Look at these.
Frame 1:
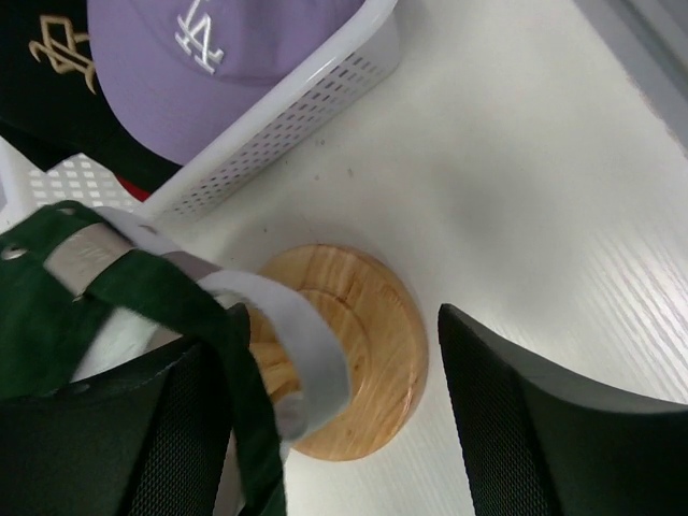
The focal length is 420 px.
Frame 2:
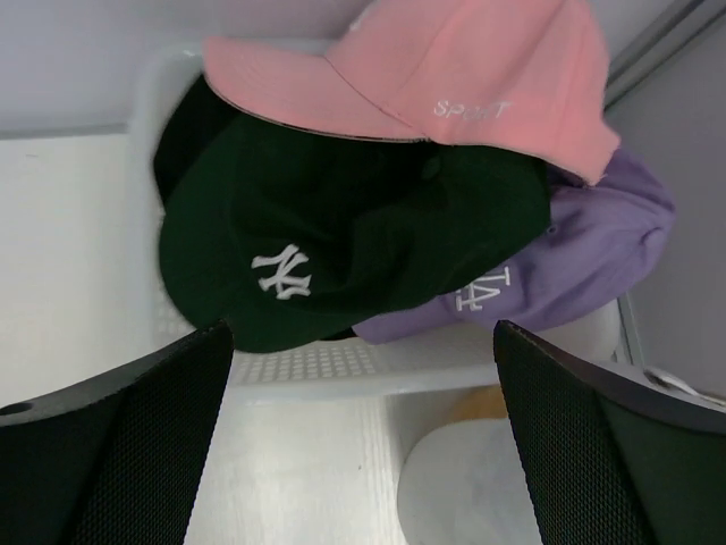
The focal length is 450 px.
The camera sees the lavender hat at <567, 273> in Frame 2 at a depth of 0.293 m.
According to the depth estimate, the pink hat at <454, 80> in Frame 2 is 0.249 m from the camera.
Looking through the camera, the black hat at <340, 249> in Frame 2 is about 0.253 m away.
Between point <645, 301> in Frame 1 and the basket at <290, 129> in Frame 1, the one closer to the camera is point <645, 301> in Frame 1.
